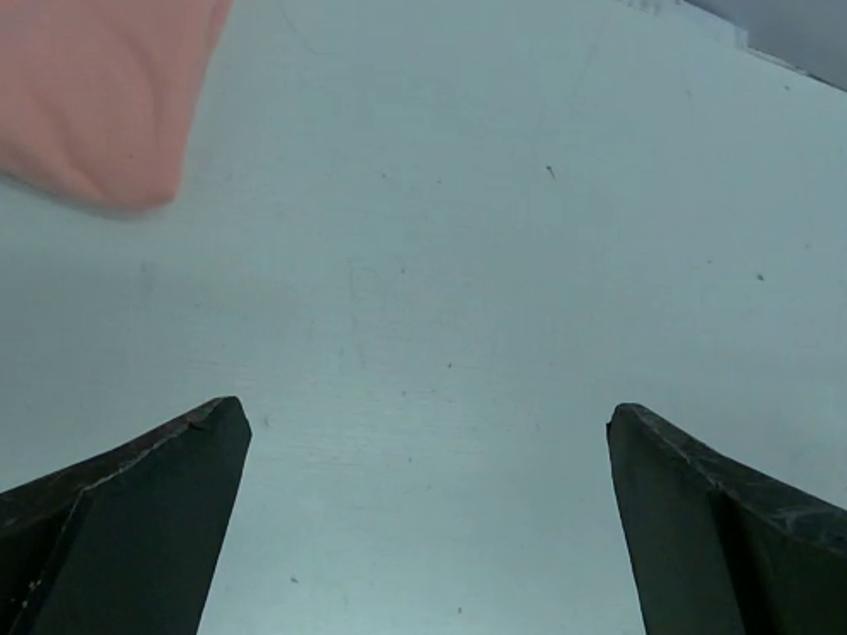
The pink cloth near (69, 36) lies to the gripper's left.
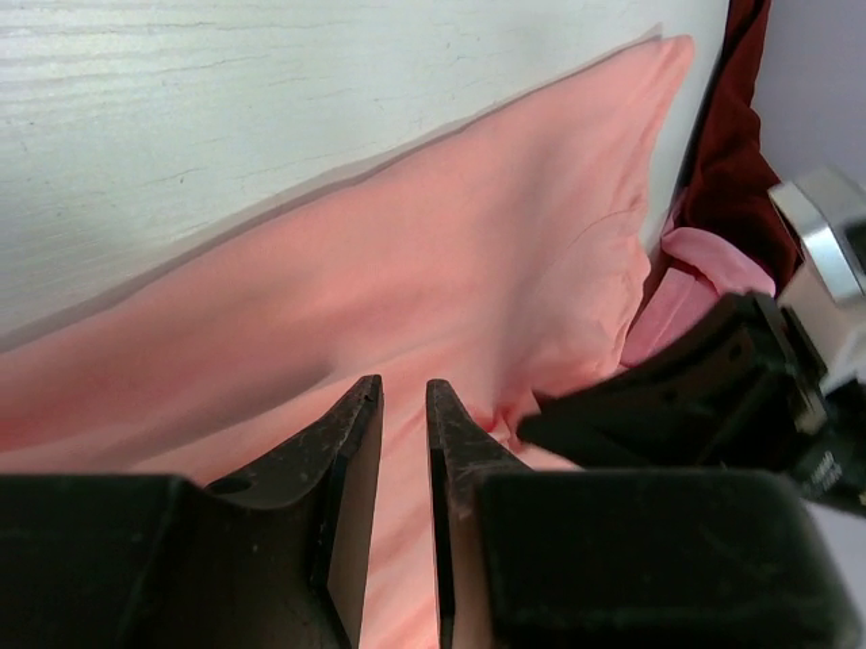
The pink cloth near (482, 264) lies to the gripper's right.
